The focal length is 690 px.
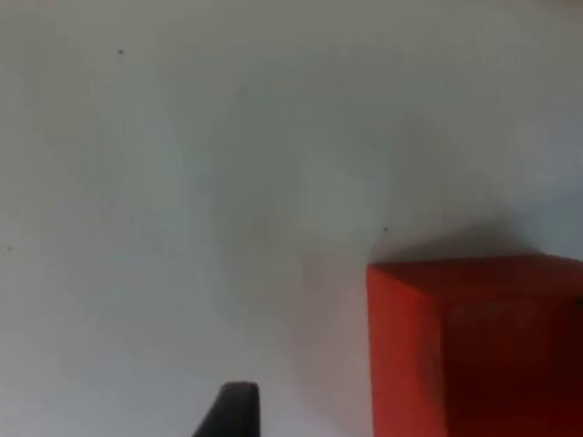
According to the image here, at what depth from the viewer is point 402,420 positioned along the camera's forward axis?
0.504ft

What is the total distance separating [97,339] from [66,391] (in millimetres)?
14

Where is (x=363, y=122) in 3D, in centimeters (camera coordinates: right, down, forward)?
(1.8, -2.4, 17.5)

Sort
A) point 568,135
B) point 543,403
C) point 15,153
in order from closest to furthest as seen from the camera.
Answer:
point 543,403, point 15,153, point 568,135

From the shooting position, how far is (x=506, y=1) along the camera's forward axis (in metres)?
0.18

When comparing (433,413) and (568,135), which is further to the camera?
(568,135)

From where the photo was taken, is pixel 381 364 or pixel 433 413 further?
pixel 381 364

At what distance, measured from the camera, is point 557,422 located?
131mm

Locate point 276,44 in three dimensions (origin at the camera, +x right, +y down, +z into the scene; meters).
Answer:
(-0.004, -0.042, 0.171)

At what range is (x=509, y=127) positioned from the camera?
0.18m

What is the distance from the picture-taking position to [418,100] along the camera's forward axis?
17.7 centimetres

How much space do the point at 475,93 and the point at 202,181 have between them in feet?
0.24

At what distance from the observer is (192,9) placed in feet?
0.55

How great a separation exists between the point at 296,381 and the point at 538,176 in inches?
3.20

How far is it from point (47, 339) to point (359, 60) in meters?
0.10

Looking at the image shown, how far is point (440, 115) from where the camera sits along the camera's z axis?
0.18m

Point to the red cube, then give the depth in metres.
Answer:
(504, 379), 0.129 metres

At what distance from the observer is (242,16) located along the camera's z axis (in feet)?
0.56
